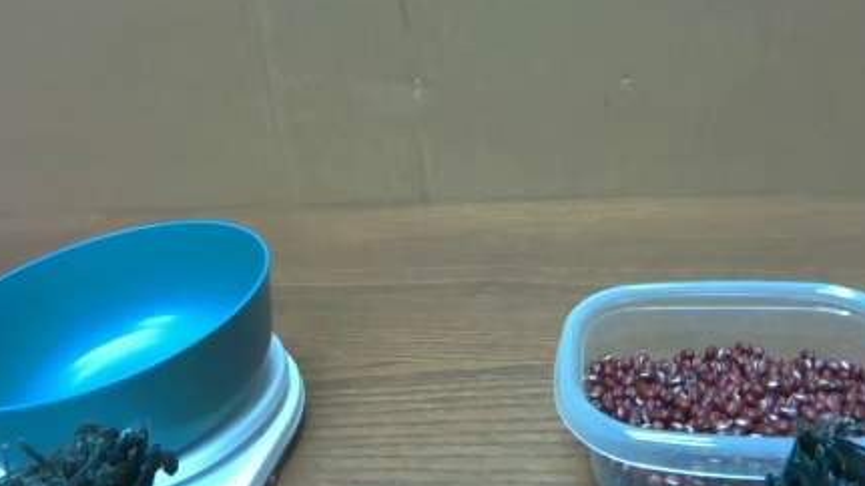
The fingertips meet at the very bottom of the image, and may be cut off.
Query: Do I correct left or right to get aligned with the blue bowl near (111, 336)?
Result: left
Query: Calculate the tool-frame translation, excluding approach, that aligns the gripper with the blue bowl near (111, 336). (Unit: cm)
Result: 22cm to the left, then 16cm down
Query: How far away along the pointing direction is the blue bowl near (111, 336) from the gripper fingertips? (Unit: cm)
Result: about 26cm
